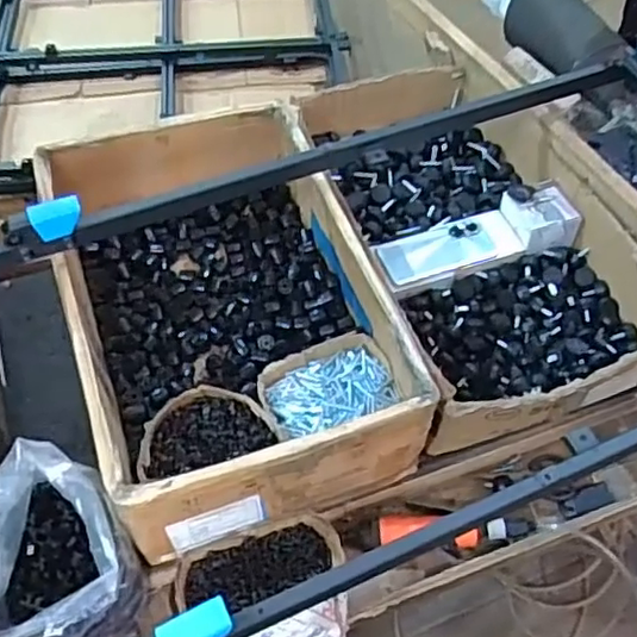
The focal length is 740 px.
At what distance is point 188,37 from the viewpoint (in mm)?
2340

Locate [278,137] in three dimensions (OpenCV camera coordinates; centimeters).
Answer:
(-5.8, -25.9, 106.0)

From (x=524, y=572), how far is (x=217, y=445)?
36.83 inches

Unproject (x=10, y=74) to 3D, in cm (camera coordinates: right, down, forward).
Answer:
(-90.3, -71.6, 219.8)

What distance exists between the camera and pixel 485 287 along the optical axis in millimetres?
1008

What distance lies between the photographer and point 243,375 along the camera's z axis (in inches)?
36.72

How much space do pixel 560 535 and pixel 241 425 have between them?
1.377 feet

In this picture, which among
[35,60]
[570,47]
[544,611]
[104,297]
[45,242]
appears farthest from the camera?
[35,60]

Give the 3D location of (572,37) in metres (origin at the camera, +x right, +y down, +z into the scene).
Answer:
(0.406, -0.450, 1.168)

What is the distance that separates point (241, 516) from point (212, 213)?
48.3 cm

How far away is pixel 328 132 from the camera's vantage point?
45.96 inches

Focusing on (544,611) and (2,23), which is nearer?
(544,611)

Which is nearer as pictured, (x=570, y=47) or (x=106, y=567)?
(x=106, y=567)

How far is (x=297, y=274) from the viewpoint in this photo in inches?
40.15

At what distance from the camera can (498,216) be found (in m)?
1.058

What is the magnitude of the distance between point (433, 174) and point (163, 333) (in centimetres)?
48.9

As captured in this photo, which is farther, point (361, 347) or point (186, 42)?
point (186, 42)

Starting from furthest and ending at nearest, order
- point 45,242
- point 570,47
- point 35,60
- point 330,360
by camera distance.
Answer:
point 35,60
point 570,47
point 330,360
point 45,242

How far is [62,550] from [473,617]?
3.096ft

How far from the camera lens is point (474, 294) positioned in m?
1.001

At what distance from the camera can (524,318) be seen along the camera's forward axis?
99.9 cm

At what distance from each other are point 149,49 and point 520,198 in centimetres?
163.5

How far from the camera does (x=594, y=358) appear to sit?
37.44 inches
